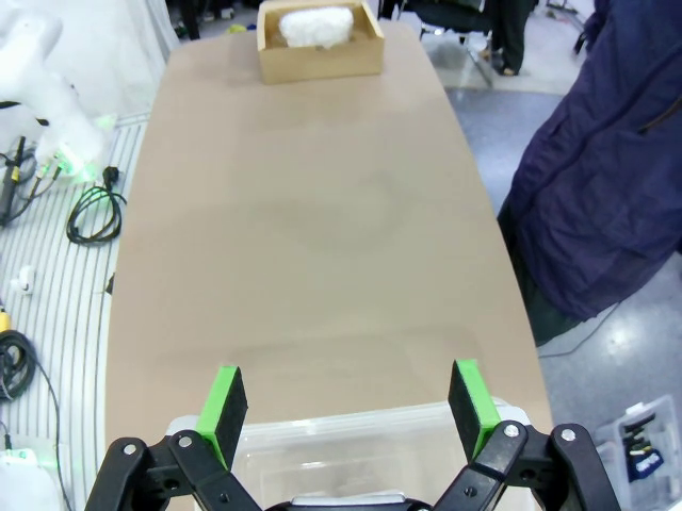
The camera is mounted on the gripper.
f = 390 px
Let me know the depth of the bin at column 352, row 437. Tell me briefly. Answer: Its depth is about 429mm.
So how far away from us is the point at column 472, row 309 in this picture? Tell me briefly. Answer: It's roughly 508mm from the lens.
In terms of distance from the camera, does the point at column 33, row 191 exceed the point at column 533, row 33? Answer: No
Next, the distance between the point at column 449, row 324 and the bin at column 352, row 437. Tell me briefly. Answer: Around 193mm.
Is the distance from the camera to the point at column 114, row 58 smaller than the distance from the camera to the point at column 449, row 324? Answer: No
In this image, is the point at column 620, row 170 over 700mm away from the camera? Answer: No
